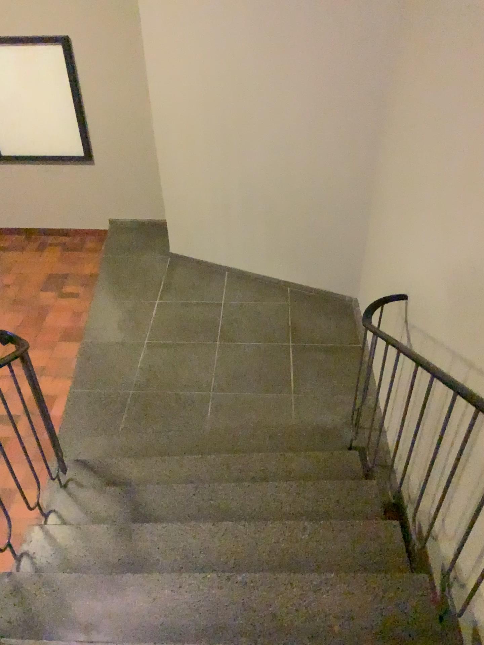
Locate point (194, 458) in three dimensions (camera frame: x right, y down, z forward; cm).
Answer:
(-27, 83, 311)

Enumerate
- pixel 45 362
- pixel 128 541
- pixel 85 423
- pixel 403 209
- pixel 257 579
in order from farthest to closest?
1. pixel 45 362
2. pixel 85 423
3. pixel 403 209
4. pixel 128 541
5. pixel 257 579

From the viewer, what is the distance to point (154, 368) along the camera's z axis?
13.4ft

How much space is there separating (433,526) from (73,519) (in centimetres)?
161

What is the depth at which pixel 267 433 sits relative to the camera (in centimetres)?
344

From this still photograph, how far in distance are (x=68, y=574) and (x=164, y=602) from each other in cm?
42

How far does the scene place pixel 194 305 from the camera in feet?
15.4

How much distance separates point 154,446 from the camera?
330 centimetres

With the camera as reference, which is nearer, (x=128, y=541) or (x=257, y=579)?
(x=257, y=579)

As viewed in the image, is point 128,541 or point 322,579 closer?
point 322,579

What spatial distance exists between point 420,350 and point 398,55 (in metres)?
1.79

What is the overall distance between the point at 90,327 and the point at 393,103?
2.86 meters

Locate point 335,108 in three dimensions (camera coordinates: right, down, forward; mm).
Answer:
(663, -1457, 3760)

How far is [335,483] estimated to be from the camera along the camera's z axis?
9.09 ft

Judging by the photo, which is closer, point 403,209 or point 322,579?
point 322,579

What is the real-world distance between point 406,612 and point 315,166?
310cm

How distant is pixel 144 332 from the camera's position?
441 centimetres

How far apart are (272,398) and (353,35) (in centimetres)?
246

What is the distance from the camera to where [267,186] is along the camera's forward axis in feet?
14.3

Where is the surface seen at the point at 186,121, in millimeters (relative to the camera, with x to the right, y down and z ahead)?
(-440, -1575, 4328)

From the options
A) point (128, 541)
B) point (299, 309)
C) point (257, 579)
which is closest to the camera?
point (257, 579)

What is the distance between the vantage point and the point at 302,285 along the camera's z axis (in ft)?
15.7

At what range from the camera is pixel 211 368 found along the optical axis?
407 cm
